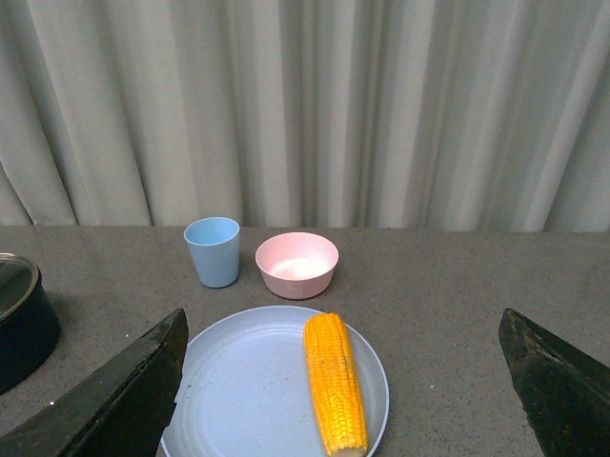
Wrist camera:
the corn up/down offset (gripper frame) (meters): down 0.223
